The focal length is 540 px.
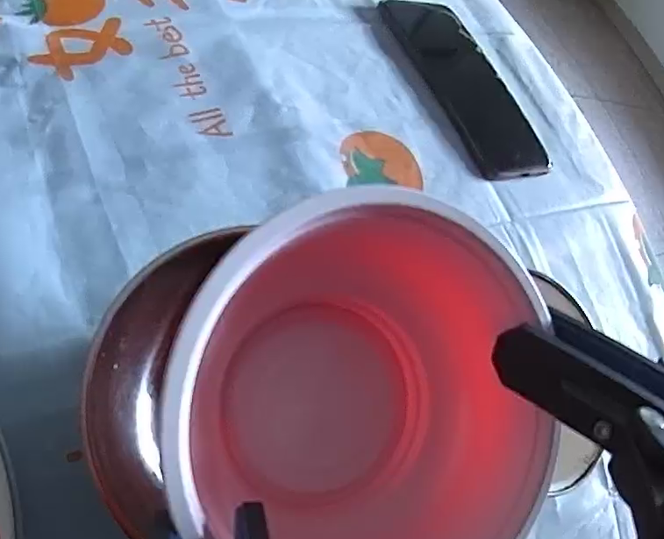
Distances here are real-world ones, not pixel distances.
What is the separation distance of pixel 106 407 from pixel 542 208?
30.9cm

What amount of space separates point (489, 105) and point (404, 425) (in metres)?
0.274

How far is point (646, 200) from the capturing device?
2.017 m

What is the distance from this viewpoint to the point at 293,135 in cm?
29.0

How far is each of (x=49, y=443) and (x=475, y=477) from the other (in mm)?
161

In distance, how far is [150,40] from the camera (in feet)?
0.941

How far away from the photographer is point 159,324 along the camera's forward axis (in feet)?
0.537

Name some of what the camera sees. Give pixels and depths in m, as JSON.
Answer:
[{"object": "red bowl", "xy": [366, 418], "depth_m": 0.168}, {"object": "brown bowl", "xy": [138, 392], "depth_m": 0.154}]

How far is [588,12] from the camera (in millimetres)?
2704

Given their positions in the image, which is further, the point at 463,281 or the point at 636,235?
the point at 636,235

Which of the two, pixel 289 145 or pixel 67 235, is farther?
pixel 289 145

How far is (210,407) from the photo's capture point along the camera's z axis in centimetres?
14.8

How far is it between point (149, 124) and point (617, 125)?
8.092 ft

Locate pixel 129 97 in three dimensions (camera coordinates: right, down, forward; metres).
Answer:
(-0.102, -0.097, 0.264)

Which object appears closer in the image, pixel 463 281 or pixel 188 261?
pixel 463 281

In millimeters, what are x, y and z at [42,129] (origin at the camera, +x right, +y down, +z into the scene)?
(-140, -78, 239)

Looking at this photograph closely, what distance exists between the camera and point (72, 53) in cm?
26.5

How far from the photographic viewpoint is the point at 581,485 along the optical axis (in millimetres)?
278
